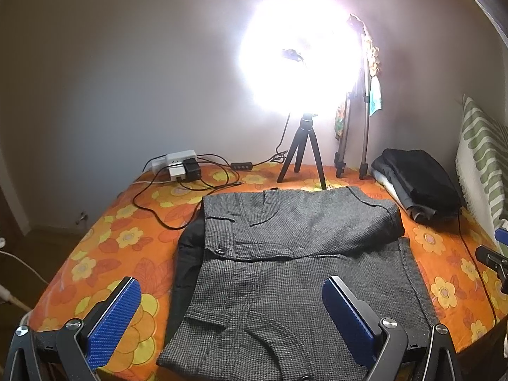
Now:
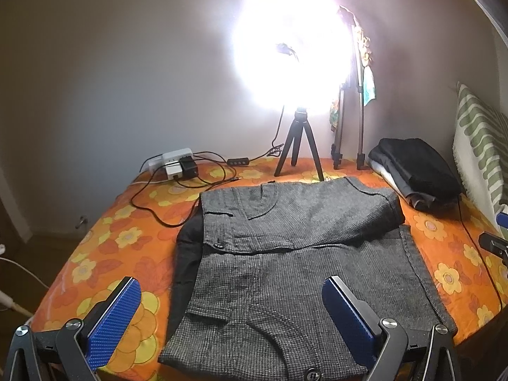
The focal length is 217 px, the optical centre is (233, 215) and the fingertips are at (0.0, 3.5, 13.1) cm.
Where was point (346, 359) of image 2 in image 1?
[340, 368]
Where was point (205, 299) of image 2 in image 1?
[204, 304]
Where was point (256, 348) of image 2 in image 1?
[252, 355]
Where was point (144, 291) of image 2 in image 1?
[143, 293]
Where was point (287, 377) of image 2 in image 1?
out of view
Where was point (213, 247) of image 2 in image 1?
[214, 252]
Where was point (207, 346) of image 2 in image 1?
[204, 351]
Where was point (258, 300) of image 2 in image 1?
[257, 307]
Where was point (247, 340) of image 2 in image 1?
[244, 346]
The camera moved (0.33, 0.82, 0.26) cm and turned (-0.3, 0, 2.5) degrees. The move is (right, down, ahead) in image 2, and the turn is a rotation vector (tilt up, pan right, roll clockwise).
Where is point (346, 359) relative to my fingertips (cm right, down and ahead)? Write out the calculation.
Same point in image 1: (340, 368)
Lens distortion: too large to triangulate
Depth ≈ 16.3 cm
Right of the camera ≈ 11.6 cm
Down from the camera ≈ 14.8 cm
From the fingertips = (right, down, depth) − fingertips = (11.6, 14.8, 16.3) − (0.0, 3.5, 13.1) = (11.6, 11.3, 3.2) cm
Is that point where the fingertips would close? no
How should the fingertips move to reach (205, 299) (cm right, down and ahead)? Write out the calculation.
Same point in image 1: (204, 304)
Lens distortion: small
Without the rotation = (204, 304) rotated by (0.3, 0, -2.5) degrees = (208, 304)
Shift in y = 304 − 299 = 5 px, too small to triangulate
Depth ≈ 24.8 cm
Right of the camera ≈ -3.5 cm
Down from the camera ≈ 10.2 cm
From the fingertips = (right, down, depth) − fingertips = (-3.5, 10.2, 24.8) − (0.0, 3.5, 13.1) = (-3.5, 6.7, 11.7) cm
Is that point where the fingertips would close? no
